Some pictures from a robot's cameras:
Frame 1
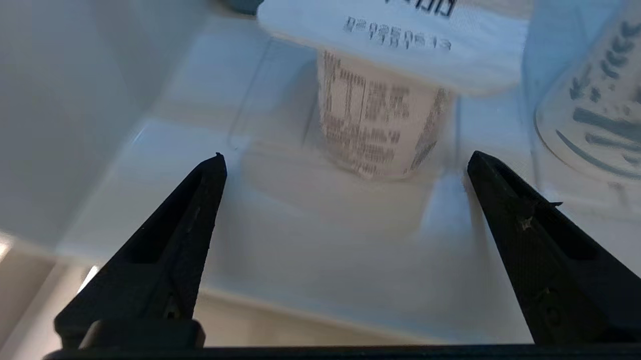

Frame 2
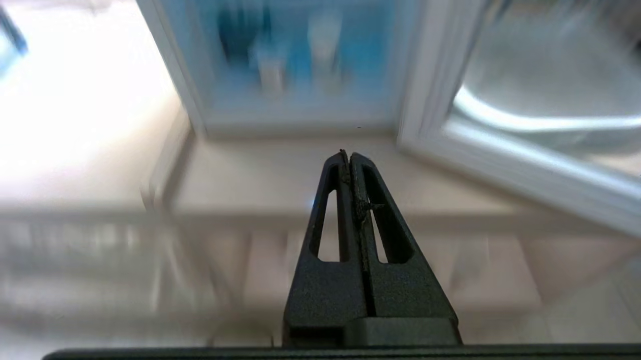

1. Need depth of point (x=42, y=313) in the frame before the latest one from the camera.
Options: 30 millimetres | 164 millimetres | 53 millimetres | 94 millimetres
164 millimetres
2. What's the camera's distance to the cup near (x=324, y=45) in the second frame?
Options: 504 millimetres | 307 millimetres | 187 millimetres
504 millimetres
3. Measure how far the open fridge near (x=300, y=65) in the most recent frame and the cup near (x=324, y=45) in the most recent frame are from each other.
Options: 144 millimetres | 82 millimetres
82 millimetres
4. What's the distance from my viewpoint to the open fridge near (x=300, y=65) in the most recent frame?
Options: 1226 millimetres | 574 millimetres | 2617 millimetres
574 millimetres
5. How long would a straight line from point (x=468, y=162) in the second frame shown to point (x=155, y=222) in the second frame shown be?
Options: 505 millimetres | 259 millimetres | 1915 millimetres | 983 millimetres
505 millimetres
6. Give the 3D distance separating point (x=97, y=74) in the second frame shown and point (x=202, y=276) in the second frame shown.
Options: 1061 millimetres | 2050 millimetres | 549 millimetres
549 millimetres
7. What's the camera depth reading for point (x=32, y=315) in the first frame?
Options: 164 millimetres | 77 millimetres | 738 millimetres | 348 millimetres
164 millimetres
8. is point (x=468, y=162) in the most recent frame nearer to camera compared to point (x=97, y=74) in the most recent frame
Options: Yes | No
Yes
